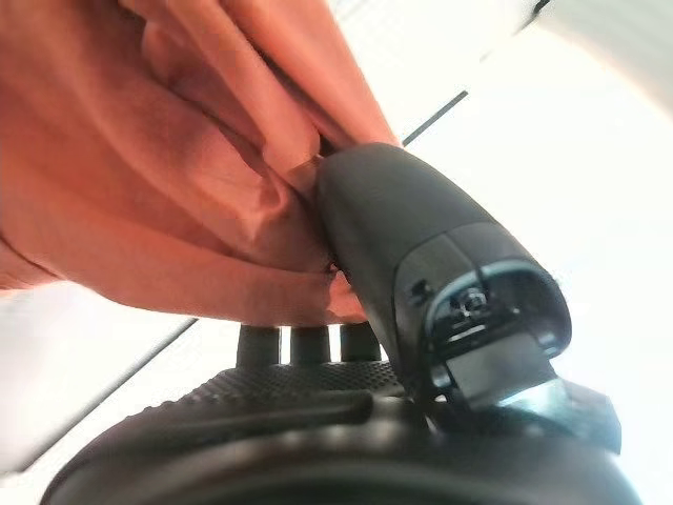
viewer distance to the spot at (273, 210)	98 mm
depth of the spot at (171, 154)	99 mm
the spot at (172, 128) depth (from camera)	99 mm
the spot at (221, 137) distance from viewpoint	101 mm
distance from camera to the spot at (155, 150)	99 mm
depth of the spot at (103, 209)	105 mm
